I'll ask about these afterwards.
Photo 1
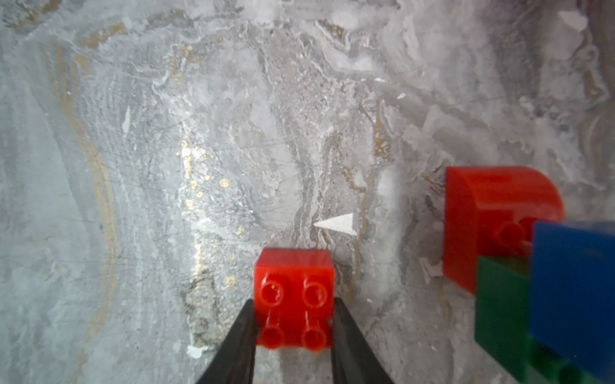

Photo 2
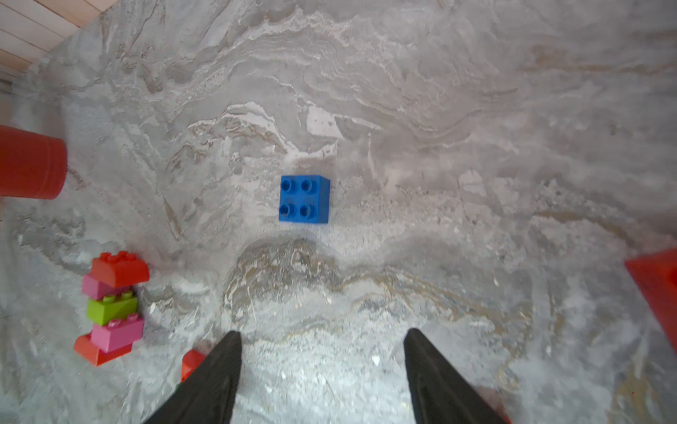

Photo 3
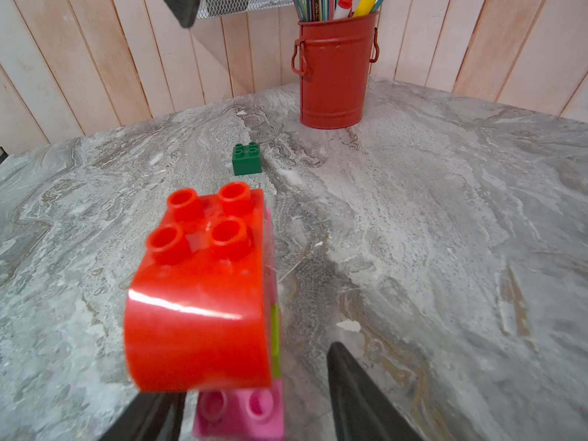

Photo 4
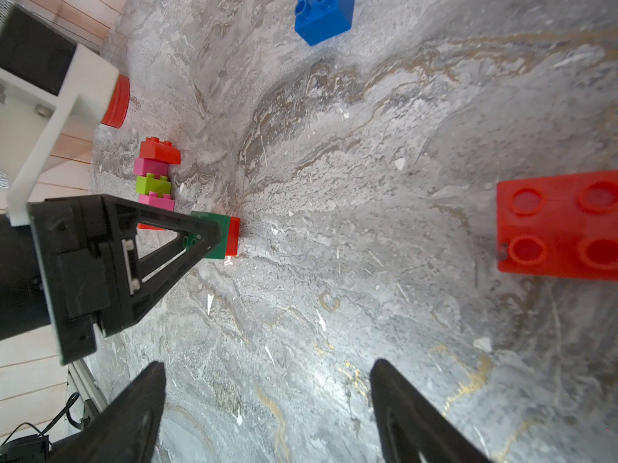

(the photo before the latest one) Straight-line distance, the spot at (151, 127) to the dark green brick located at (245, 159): 25.5 cm.
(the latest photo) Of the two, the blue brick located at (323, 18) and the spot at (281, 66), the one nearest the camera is the blue brick located at (323, 18).
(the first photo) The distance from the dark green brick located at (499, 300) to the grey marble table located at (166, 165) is 14.4 cm.
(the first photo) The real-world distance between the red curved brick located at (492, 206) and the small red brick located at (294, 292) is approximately 8.1 cm.
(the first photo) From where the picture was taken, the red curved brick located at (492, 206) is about 8.1 cm away.
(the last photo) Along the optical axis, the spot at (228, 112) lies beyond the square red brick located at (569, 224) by 14.5 cm.
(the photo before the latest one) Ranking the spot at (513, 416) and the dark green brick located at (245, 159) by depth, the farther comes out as the dark green brick located at (245, 159).
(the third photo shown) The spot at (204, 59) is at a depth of 47.6 cm.
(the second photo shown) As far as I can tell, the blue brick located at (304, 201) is 16.8 cm from the camera.
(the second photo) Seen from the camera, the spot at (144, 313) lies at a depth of 26.6 cm.
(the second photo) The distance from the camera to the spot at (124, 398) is 27.1 cm.
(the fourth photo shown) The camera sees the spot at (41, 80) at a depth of 10.2 cm.
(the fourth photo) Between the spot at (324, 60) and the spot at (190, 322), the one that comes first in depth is the spot at (324, 60).
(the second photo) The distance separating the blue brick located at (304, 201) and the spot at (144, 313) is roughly 24.1 cm.
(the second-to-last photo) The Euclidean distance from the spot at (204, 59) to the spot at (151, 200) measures 36.6 cm.
